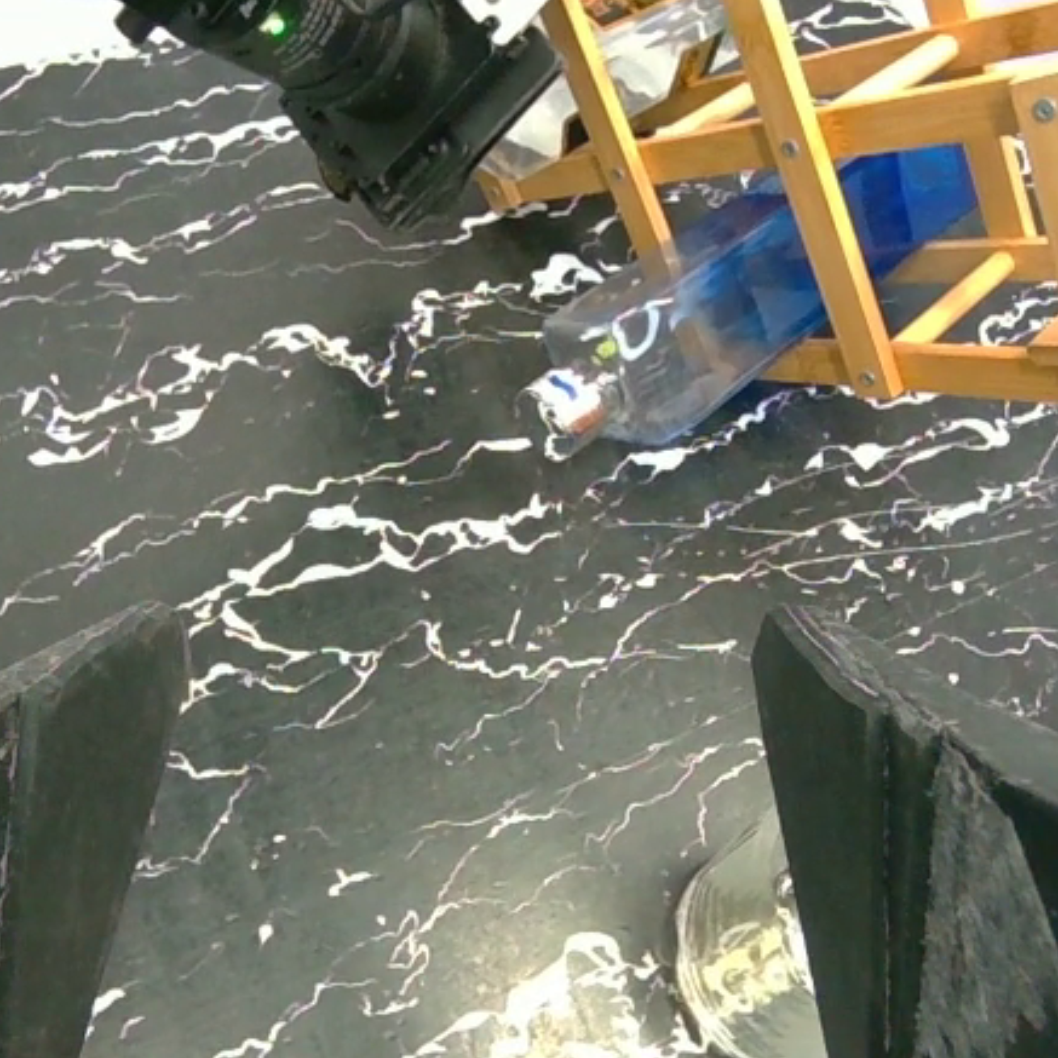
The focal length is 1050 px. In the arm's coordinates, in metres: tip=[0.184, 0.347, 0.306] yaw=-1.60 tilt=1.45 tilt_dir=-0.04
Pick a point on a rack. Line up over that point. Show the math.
Rack: at (984, 81)
Spot straight below the gripper: (418, 971)
Gap right in the image: about 0.172 m
Gap up in the image: about 0.240 m
Image right, in the arm's axes = (cos(yaw), sin(yaw)) = (cos(-1.60), sin(-1.60)) = (-0.029, -1.000)
Image up, in the arm's axes = (-sin(yaw), cos(yaw)) = (1.000, -0.029)
Move = gap right * image right + gap up * image up = 0.172 * (-0.029, -1.000) + 0.240 * (1.000, -0.029) = (0.235, -0.179) m
Goal = tip + move = (0.184, 0.347) + (0.235, -0.179) = (0.419, 0.168) m
Length of the move = sqrt(0.235^2 + (-0.179)^2) = 0.295 m
Lined up to begin with (within 0.02 m)? 0.295 >= 0.02, so no
